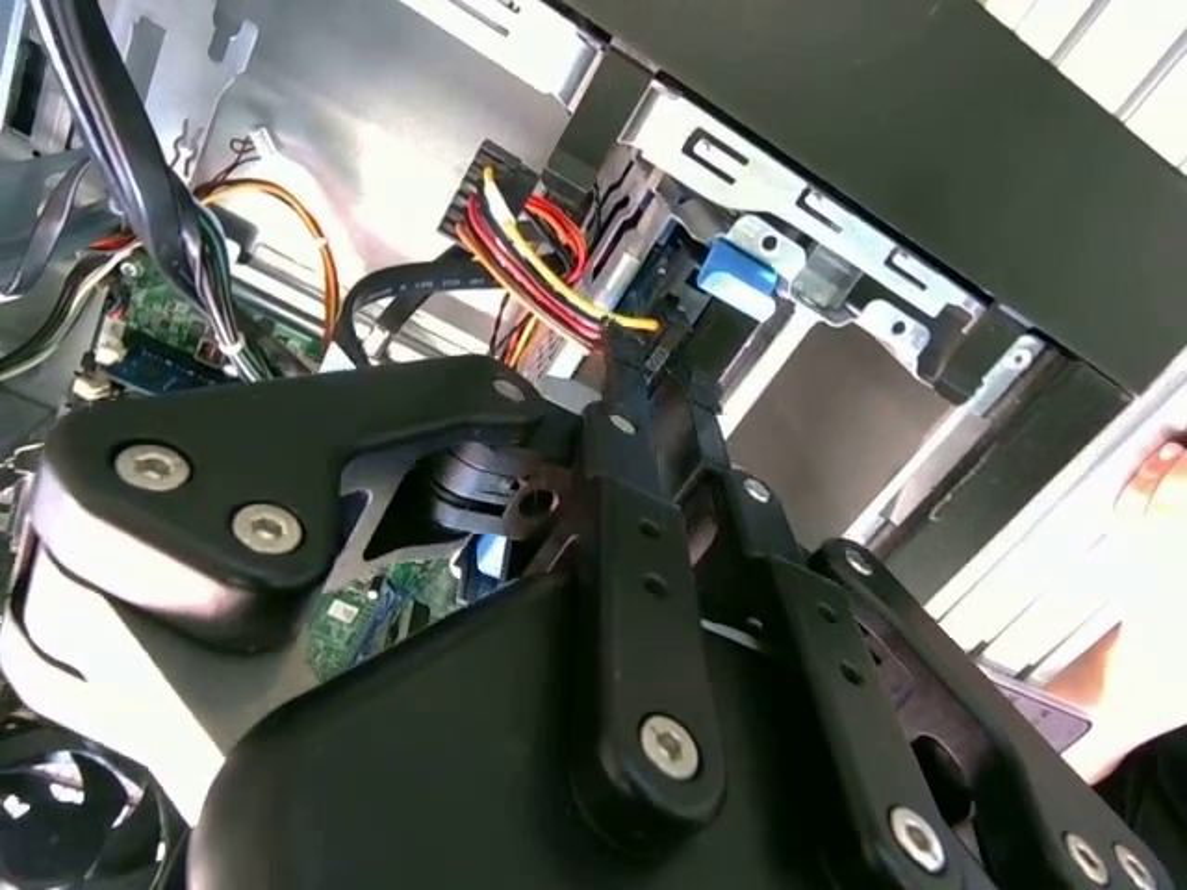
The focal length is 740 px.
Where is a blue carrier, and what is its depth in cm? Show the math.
Pixel: (742, 269)
Edges: (706, 260), (774, 298)
Size in pixels = √((774 − 706)² + (298 − 260)²) = 78 px
Physical size ≈ 1.6 cm
Depth = focal length × physical size ÷ size in pixels = 740 × 1.6 ÷ 78 = 15.2 cm
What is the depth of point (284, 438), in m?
0.081
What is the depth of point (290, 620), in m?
0.069
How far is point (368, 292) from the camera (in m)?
0.171
